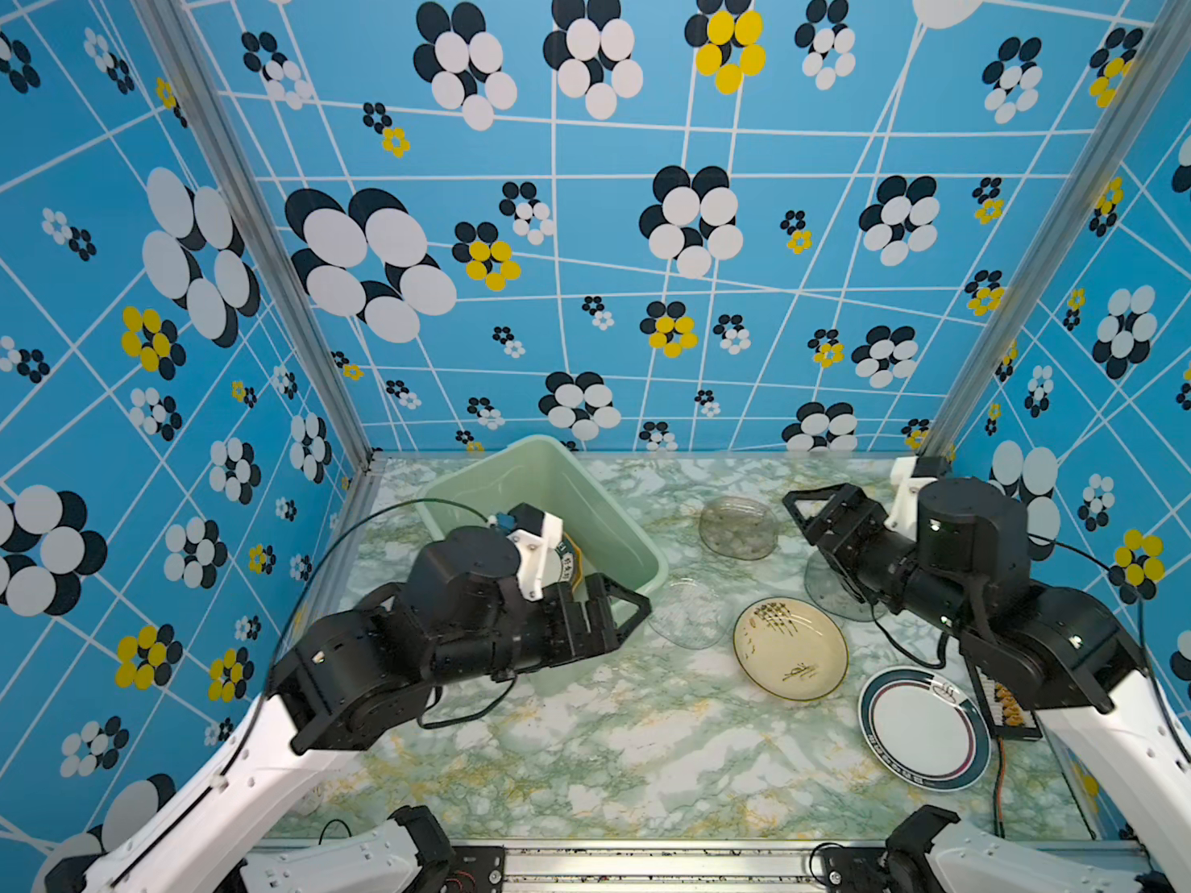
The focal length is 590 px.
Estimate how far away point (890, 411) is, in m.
1.185
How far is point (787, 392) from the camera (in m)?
1.160
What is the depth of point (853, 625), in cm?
97.8
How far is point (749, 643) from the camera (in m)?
0.954
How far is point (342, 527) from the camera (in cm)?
117.7
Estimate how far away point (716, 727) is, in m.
0.879
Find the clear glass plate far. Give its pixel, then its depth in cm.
(741, 527), 111.4 cm
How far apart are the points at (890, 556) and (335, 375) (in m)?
1.000
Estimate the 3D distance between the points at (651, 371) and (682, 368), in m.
0.059
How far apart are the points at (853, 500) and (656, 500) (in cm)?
62.3
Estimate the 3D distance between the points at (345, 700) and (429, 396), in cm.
87.7
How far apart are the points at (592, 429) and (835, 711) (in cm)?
68.6
